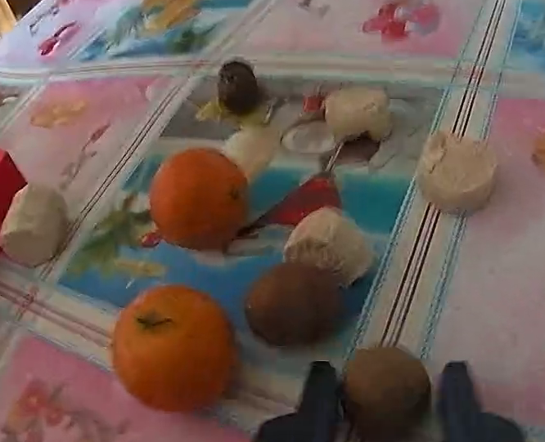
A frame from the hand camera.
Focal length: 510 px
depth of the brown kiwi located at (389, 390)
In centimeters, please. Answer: Around 11.0 cm.
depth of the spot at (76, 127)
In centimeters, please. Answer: Around 26.9 cm.
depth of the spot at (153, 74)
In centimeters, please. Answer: Around 27.8 cm.
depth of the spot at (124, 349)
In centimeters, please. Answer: Around 12.8 cm.
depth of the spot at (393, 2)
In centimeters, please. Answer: Around 25.7 cm.
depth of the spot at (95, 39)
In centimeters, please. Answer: Around 35.3 cm.
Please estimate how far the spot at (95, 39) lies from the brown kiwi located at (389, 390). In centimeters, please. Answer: Around 34.3 cm.
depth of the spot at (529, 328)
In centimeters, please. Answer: 12.3 cm or so.
